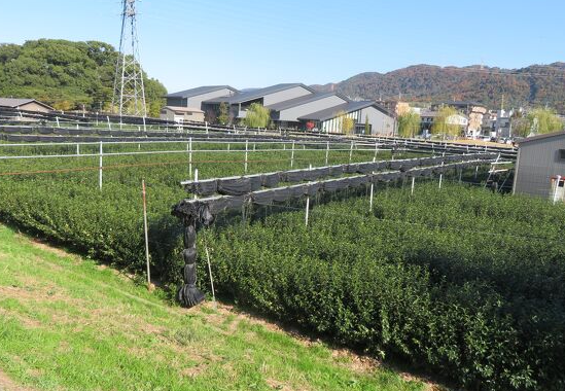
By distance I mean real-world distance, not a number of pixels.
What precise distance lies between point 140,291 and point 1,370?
4.35m

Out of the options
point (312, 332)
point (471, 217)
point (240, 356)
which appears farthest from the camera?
point (471, 217)

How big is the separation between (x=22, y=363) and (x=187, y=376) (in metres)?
1.74

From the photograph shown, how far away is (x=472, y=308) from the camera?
21.1 ft

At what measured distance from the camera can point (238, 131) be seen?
46682 millimetres

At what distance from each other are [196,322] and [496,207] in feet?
37.6

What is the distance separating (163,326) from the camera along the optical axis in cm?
716

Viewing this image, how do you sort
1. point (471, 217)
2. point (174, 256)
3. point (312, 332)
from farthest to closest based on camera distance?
point (471, 217), point (174, 256), point (312, 332)

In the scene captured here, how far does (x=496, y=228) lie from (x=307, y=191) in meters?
4.91

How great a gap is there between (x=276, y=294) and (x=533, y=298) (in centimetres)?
379

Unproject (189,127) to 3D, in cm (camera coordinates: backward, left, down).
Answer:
(-4734, 894, -660)

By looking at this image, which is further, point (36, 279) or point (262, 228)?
point (262, 228)

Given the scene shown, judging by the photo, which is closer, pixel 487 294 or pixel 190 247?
pixel 487 294

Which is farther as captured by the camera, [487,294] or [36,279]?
[36,279]

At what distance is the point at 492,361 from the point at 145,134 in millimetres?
27844

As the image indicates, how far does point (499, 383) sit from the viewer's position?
607cm

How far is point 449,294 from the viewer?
6.67 metres

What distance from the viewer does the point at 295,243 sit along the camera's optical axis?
9.59 metres

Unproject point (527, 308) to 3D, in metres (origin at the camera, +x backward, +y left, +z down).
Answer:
(-6.45, -3.26, 1.50)

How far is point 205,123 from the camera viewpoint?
2059 inches

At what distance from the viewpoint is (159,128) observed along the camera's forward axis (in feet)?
155

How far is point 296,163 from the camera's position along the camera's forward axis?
82.4ft

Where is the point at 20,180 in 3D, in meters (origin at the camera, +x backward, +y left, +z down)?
(-13.76, 7.34, -0.42)
